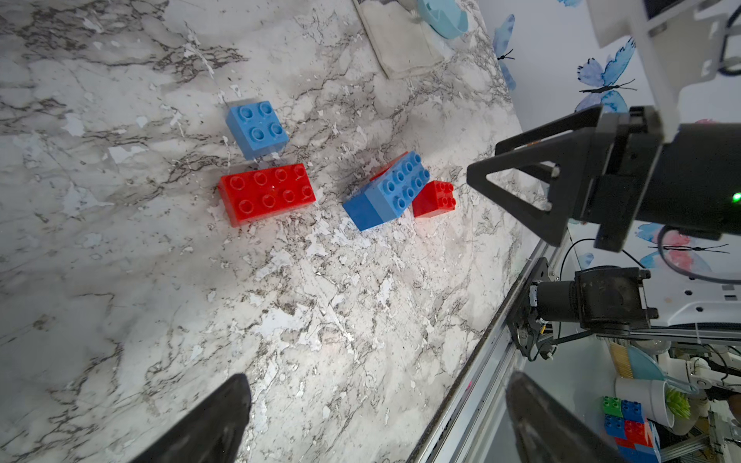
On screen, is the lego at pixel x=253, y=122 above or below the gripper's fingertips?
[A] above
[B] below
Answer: A
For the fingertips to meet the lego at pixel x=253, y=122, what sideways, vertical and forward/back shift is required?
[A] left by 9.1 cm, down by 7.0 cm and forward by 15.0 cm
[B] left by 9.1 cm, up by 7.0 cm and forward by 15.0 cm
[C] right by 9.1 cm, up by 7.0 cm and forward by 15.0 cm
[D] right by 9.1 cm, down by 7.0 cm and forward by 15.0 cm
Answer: B
